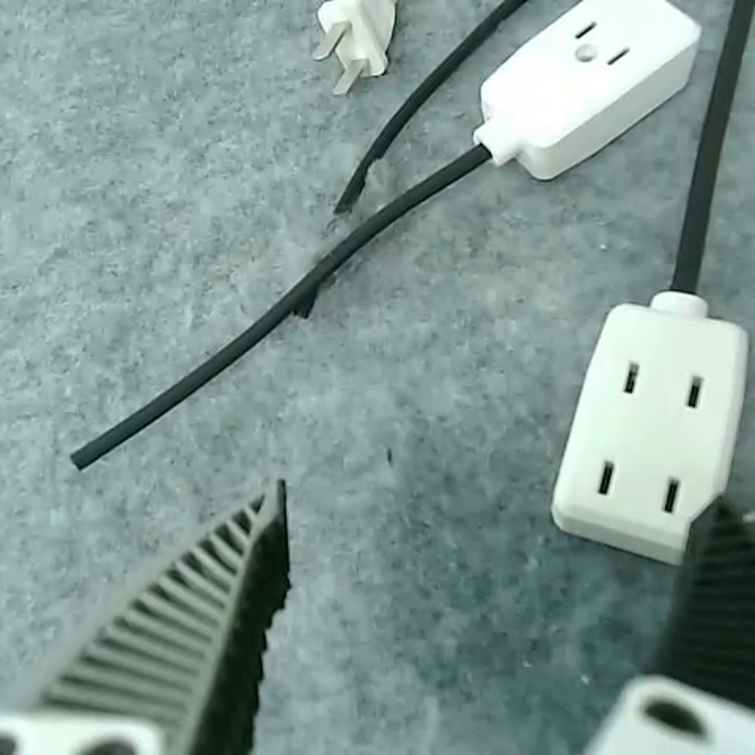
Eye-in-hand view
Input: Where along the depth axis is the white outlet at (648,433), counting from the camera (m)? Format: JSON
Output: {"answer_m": 0.140}
